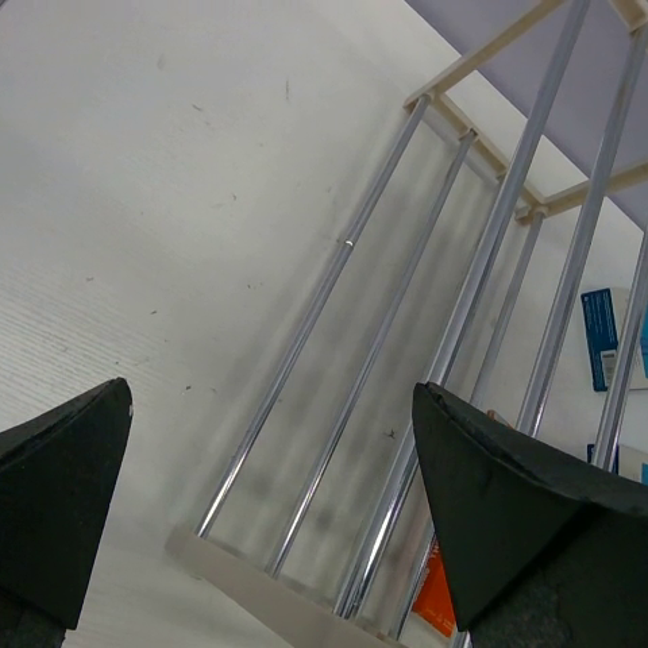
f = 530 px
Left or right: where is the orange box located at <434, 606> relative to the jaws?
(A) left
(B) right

(B) right

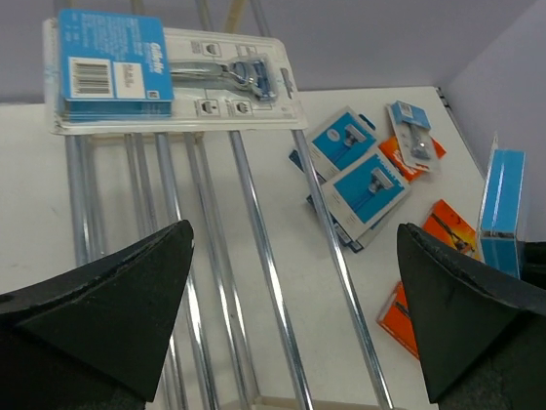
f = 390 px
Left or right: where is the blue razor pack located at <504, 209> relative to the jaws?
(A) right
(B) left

(A) right

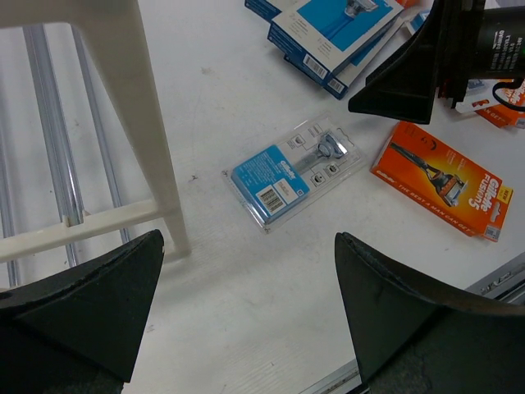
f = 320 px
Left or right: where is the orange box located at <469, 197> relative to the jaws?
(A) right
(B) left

(A) right

